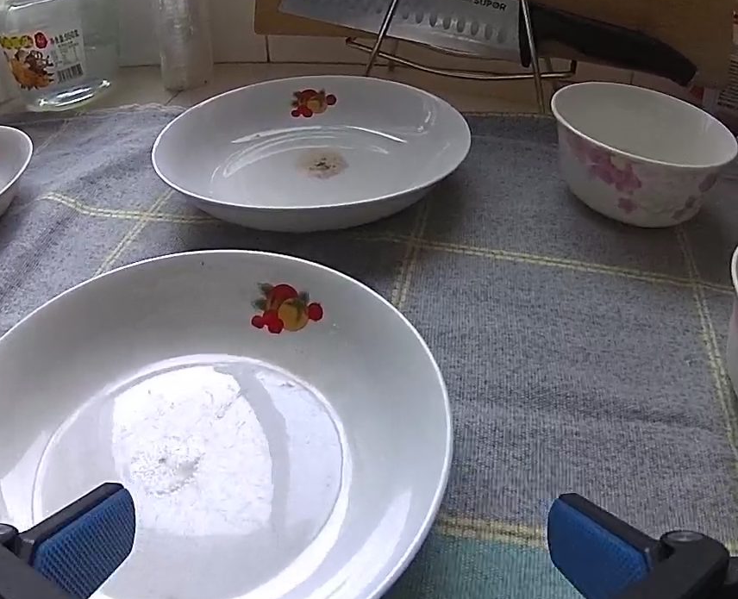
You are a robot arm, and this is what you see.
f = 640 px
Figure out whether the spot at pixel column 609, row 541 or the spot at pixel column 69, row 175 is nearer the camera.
spot at pixel column 609, row 541
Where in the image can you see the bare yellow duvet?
No bare yellow duvet in view
